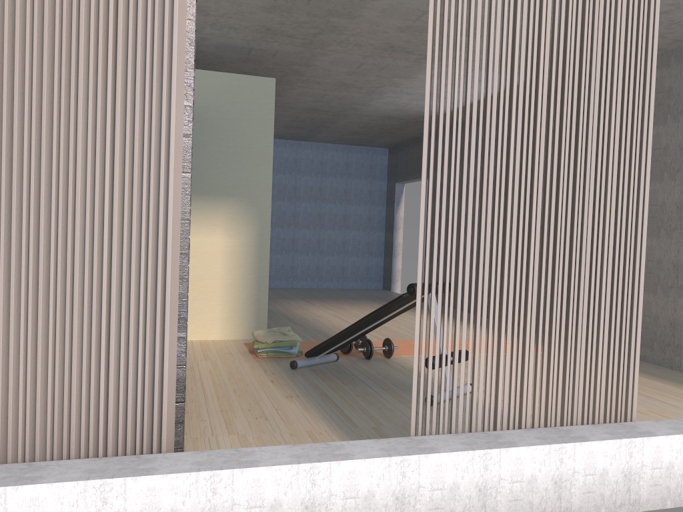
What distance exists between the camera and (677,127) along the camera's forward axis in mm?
5066

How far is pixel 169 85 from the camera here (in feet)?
6.72

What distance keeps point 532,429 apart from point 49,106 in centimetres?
220

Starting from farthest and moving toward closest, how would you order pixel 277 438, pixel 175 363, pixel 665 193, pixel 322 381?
pixel 665 193 > pixel 322 381 > pixel 277 438 > pixel 175 363

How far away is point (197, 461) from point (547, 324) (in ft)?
4.96

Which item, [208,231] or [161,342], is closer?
[161,342]

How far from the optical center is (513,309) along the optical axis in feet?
8.22

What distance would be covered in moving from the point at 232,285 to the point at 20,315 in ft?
12.1

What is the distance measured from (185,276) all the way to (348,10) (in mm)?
2883

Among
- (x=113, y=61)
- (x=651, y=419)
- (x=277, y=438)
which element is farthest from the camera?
(x=651, y=419)

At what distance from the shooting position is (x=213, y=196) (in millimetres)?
5542

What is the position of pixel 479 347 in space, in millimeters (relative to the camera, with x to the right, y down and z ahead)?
(1347, 886, 5758)

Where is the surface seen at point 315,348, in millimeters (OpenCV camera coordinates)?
(-193, 693, 4438)

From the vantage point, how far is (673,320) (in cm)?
505

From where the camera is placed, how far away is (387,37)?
5111mm

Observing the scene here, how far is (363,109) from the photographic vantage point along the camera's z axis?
8109 millimetres

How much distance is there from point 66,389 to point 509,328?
170cm

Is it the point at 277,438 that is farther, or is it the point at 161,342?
the point at 277,438

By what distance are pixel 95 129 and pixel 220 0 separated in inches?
113

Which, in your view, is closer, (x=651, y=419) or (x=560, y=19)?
(x=560, y=19)

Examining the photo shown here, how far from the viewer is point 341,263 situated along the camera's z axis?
1144cm

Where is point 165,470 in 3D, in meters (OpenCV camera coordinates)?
(-0.57, 0.69, 1.91)

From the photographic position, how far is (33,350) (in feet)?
6.41
